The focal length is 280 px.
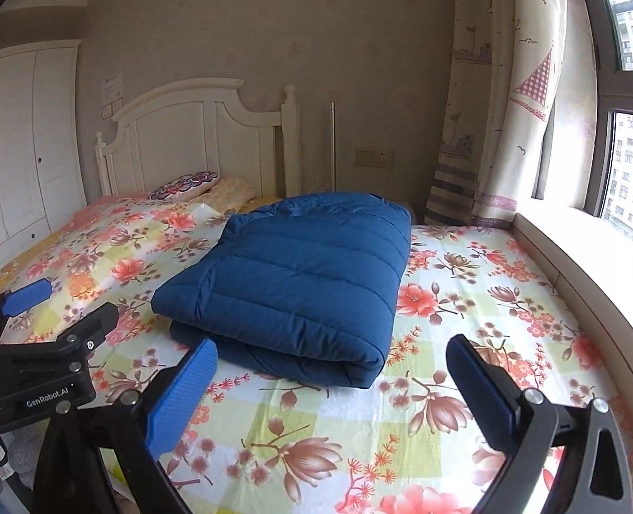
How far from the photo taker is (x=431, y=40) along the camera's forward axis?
2.883 ft

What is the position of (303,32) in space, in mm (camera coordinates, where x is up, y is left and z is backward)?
(1049, 80, -993)

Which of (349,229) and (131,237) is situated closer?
(349,229)

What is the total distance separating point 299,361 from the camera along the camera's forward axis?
0.246 meters

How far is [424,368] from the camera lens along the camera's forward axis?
265 mm

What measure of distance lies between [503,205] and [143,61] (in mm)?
1991

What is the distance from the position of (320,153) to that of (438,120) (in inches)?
22.47

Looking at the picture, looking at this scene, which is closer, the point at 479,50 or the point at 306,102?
the point at 479,50

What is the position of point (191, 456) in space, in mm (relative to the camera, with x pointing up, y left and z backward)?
(-173, 113, -180)

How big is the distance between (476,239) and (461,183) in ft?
1.345

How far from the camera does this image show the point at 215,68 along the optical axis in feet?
3.733

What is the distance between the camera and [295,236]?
0.311 metres

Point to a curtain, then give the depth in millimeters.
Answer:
[505, 121], 440 millimeters

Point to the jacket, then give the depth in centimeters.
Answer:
(297, 280), 25.3 centimeters

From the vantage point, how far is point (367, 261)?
0.277 m

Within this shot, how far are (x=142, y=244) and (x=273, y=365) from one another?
17.93 inches

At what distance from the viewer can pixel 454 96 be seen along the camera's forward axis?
0.788 m

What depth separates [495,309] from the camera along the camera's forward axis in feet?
1.101

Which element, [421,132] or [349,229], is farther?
[421,132]
